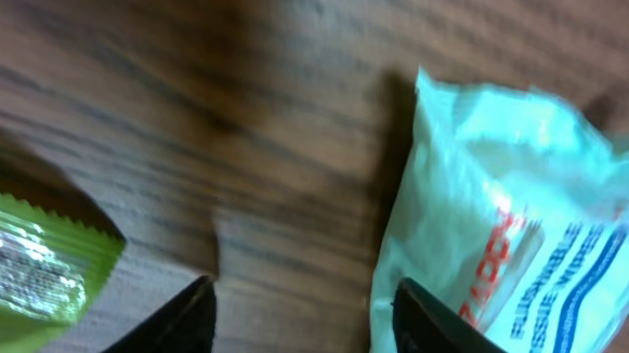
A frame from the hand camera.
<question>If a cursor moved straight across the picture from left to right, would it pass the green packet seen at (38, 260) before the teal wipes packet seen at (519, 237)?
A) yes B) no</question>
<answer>A) yes</answer>
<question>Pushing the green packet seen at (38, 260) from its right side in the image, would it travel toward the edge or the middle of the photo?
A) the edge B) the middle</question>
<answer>A) the edge</answer>
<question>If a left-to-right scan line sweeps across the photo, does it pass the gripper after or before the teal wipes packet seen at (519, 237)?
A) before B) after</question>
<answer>A) before</answer>
